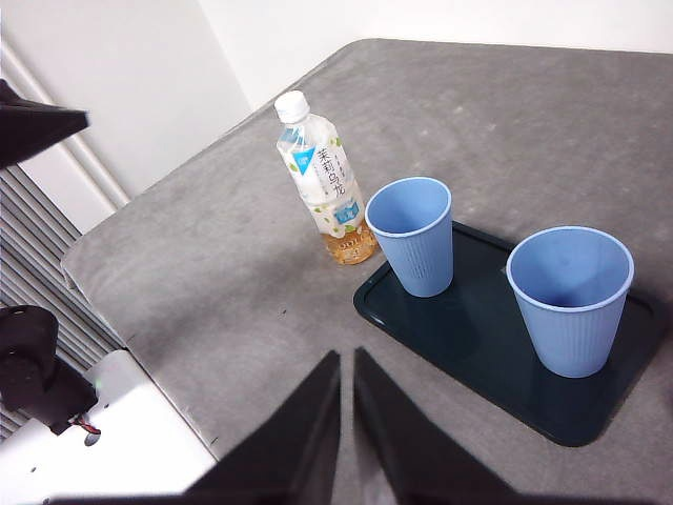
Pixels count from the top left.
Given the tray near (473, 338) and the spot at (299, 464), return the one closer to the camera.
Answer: the spot at (299, 464)
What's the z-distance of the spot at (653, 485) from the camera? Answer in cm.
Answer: 32.7cm
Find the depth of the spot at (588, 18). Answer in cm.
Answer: 69.5cm
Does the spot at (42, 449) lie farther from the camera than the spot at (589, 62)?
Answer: no
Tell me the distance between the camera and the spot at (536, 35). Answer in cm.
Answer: 76.4cm
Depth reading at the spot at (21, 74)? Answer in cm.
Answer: 115.4cm
